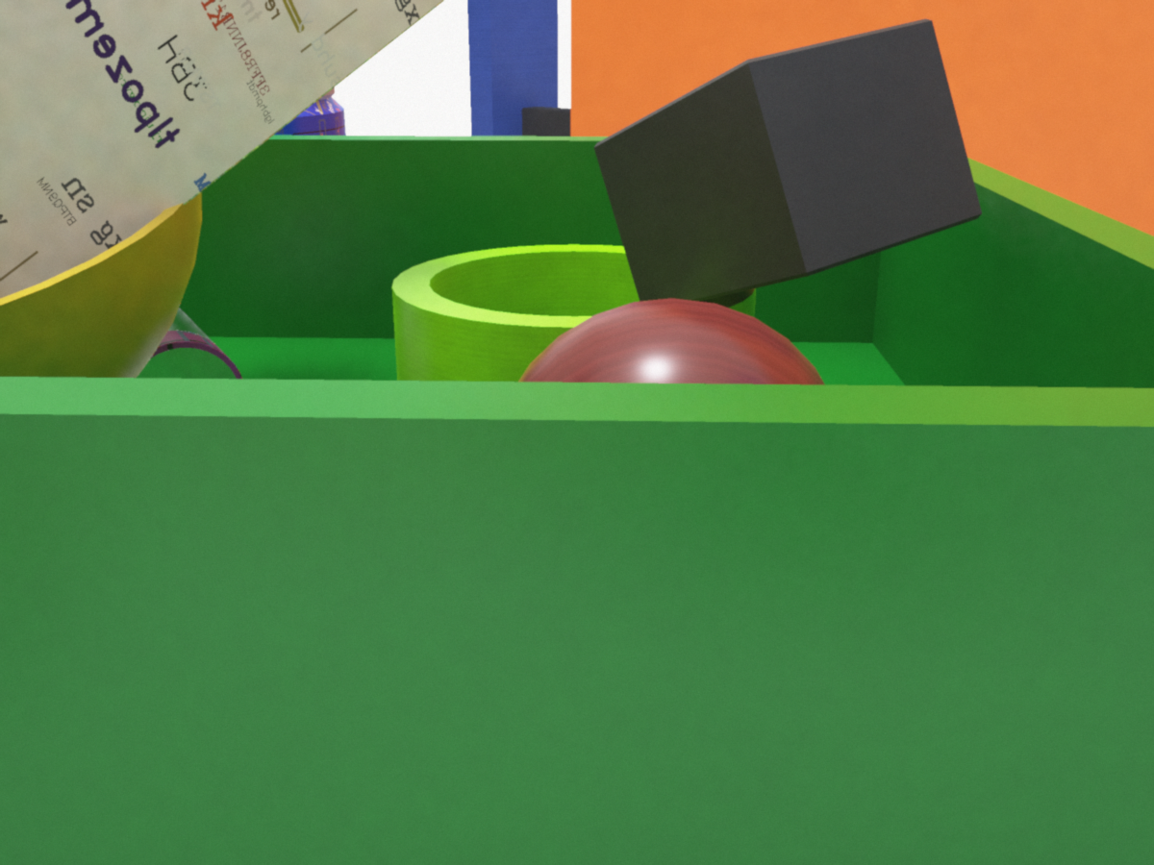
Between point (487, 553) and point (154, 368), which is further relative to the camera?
point (154, 368)

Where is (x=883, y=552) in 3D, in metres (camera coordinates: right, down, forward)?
(0.036, 0.014, 0.132)

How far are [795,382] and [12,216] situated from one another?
159 millimetres

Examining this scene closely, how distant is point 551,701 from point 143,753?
5.3 cm

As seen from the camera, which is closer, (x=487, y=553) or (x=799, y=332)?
(x=487, y=553)

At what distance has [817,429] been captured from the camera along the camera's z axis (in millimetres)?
127

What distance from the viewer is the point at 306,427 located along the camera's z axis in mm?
129

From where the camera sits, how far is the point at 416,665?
0.140 meters

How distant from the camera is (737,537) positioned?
0.132 m

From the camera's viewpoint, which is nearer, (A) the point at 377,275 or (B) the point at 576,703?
(B) the point at 576,703

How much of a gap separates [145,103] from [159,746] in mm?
150

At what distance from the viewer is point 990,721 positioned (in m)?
0.140

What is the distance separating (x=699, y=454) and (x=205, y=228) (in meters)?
0.328

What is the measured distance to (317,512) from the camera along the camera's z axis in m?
0.133

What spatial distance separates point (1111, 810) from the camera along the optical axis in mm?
144

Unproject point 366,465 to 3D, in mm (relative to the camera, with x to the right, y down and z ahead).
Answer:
(-24, 4, 130)

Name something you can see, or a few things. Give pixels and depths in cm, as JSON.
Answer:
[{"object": "box", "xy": [790, 166], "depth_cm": 22.1}]

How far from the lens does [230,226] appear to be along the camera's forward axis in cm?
41.0
